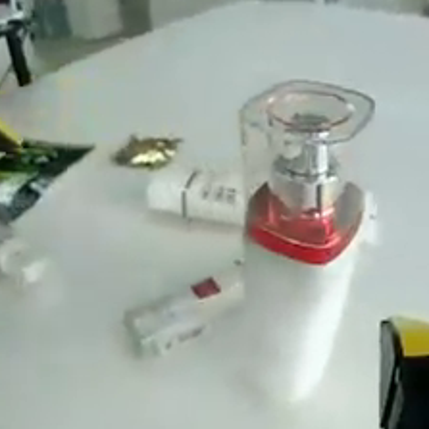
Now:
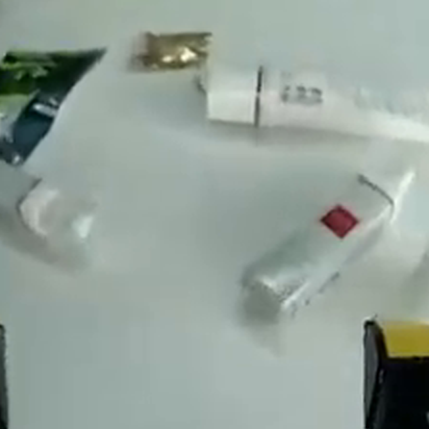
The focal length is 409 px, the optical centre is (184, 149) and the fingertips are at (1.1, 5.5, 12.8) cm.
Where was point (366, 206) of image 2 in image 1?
[231, 280]
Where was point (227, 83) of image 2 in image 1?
[164, 180]
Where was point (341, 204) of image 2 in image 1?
[212, 278]
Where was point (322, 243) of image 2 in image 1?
[185, 303]
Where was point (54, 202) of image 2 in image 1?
[20, 252]
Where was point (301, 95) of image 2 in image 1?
[219, 193]
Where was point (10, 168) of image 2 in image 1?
out of view
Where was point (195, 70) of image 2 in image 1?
[159, 169]
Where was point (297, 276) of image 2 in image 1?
[158, 322]
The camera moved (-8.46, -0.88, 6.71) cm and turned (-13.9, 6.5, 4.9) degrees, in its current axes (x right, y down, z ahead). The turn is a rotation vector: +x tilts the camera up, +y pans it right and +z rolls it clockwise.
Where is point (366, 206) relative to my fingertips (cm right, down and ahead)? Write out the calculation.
Same point in image 1: (231, 280)
Lens distortion: significant, but it mostly cancels in the depth
Without the rotation = (231, 280) rotated by (13.9, -6.5, -4.9) degrees = (189, 174)
Disparity in x = 189 - 366 = -177 px
Pixels from centre = 189 - 184 = 5 px
Depth = (focal length * move right - pixels from centre * move ahead) / disparity = (409 * (-8.46) - 5 * 6.71) / (-177) = (-3460.14 - 33.55) / (-177) = -3493.69 / (-177) = 19.7 cm
Right of the camera: about 9.5 cm
Down from the camera: about 3.0 cm
Offset = (right, down, depth) - fingertips = (9.5, 3.0, 19.7) - (1.1, 5.5, 12.8) = (8.4, -2.5, 6.9) cm
Is that point where the fingertips would close? no
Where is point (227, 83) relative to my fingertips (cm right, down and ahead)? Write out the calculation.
Same point in image 1: (164, 180)
Lens distortion: small
Without the rotation = (164, 180) rotated by (13.9, -6.5, -4.9) degrees = (115, 84)
Disparity in x = 115 - 227 = -112 px
Pixels from centre = 115 - 184 = -69 px
Depth = (focal length * move right - pixels from centre * move ahead) / disparity = (409 * (-8.46) - (-69) * 6.71) / (-112) = (-3460.14 - (-462.99)) / (-112) = -2997.15 / (-112) = 26.8 cm
Right of the camera = (x - centre x) * depth / focal length = (227 - 184) * 26.8 / 409 = 2.8 cm
Down from the camera = (y - centre y) * depth / focal length = (83 - 149) * 26.8 / 409 = -4.3 cm
Offset = (right, down, depth) - fingertips = (2.8, -4.3, 26.8) - (1.1, 5.5, 12.8) = (1.7, -9.8, 14.0) cm
Is that point where the fingertips would close? no
